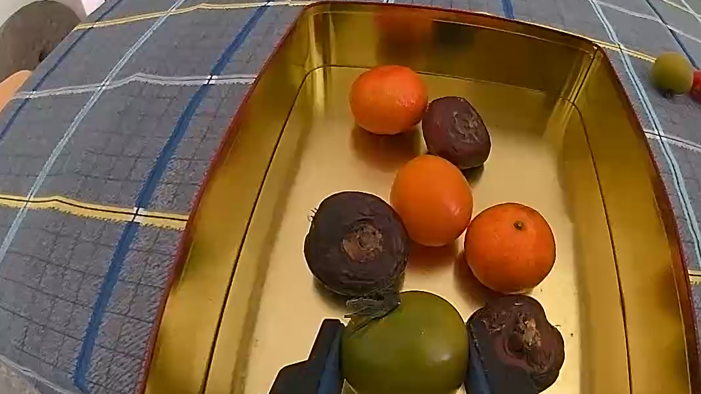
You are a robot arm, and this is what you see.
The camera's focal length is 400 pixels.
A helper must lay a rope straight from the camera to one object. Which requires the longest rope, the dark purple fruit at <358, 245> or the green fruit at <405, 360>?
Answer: The dark purple fruit.
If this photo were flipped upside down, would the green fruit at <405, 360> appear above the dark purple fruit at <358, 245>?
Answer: Yes.
